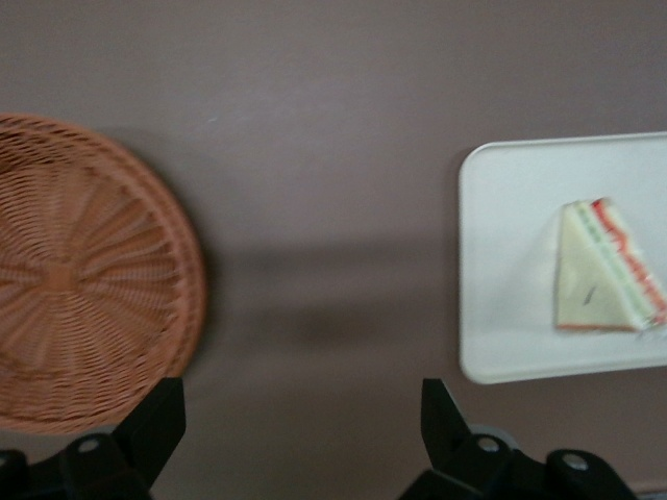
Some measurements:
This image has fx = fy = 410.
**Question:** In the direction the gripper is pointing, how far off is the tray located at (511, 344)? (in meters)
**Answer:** Roughly 0.278 m.

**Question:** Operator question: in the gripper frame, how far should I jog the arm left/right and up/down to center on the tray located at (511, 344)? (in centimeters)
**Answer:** Shift 21.1 cm right and 9.5 cm down.

